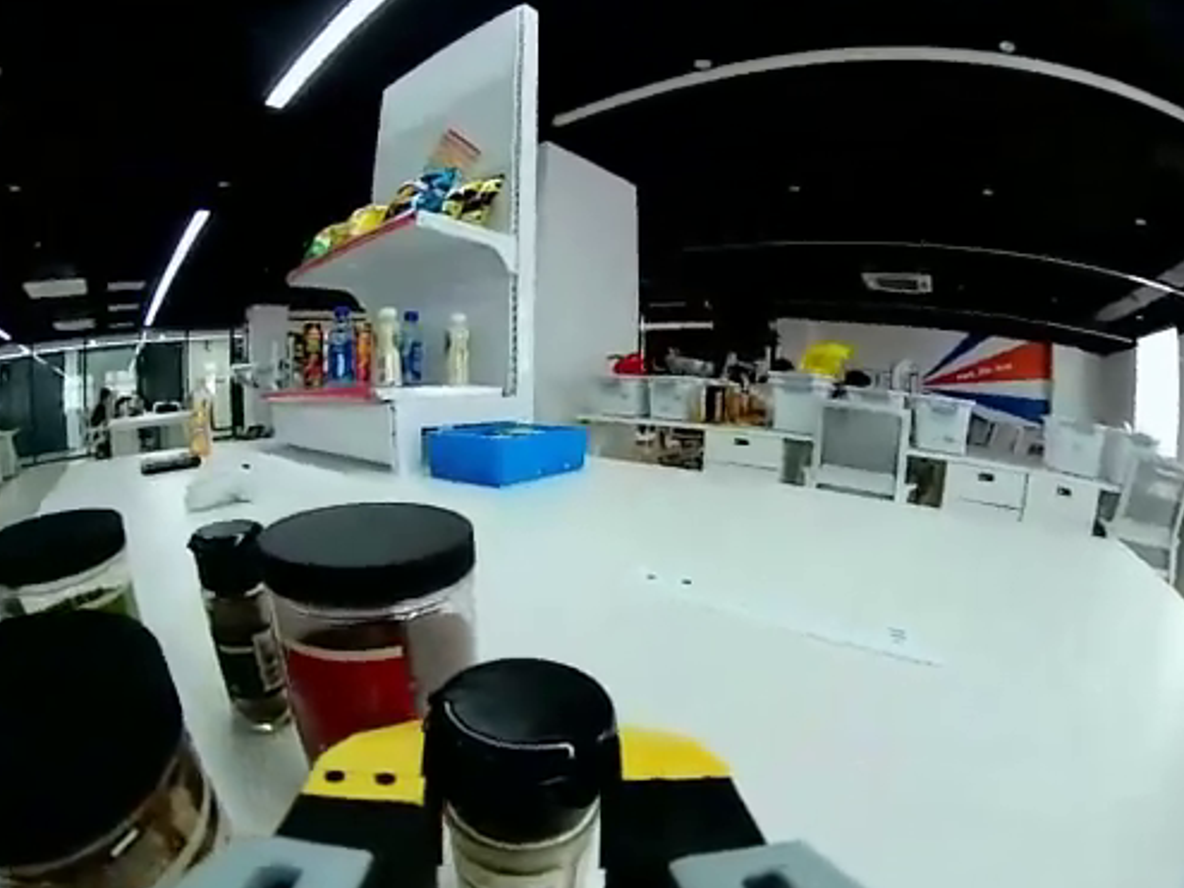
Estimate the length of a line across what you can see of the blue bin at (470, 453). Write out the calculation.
True span ≈ 31.0 cm
Edges: (429, 453), (584, 453)
Span in the image = 584 - 429 = 155 px
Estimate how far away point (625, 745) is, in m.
0.092
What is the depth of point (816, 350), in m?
1.946
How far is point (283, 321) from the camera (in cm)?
580.4
